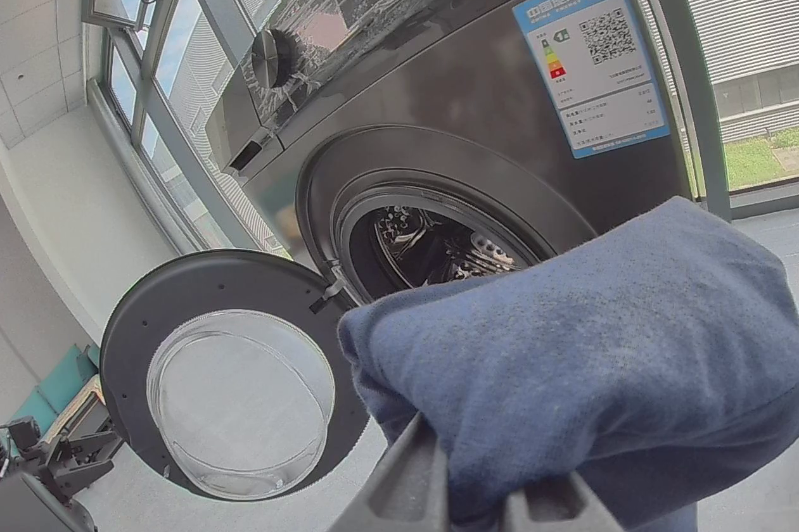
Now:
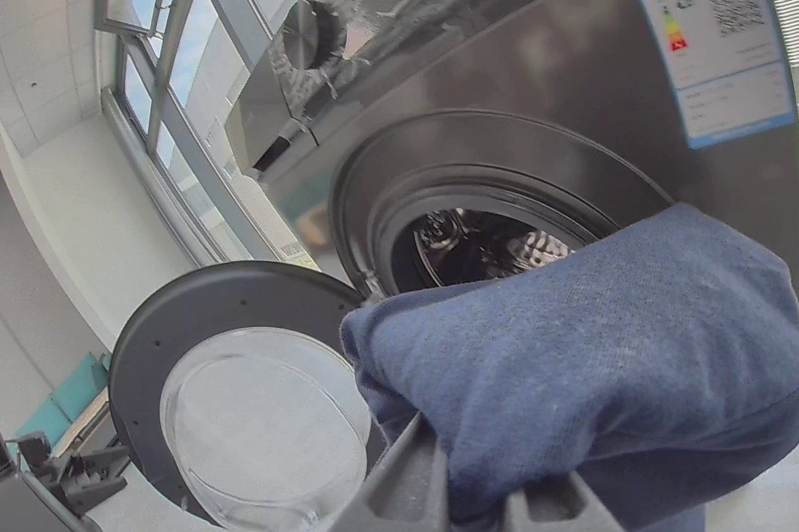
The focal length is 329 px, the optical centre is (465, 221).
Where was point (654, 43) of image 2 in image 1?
[538, 71]
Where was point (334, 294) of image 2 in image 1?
[302, 280]
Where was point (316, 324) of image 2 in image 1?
[286, 307]
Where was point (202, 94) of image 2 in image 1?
[187, 85]
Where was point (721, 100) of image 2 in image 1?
[598, 117]
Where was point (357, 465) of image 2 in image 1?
[320, 438]
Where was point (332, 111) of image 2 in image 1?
[294, 121]
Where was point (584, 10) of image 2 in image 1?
[481, 46]
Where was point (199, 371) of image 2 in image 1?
[182, 349]
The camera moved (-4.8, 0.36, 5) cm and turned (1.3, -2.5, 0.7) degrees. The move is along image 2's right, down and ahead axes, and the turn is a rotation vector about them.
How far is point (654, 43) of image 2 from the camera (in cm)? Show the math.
Match in image 1: (538, 71)
Lens distortion: too large to triangulate
Depth ≈ 15.2 cm
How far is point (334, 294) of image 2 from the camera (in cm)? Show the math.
Match in image 1: (302, 280)
Lens distortion: too large to triangulate
Depth ≈ 42.0 cm
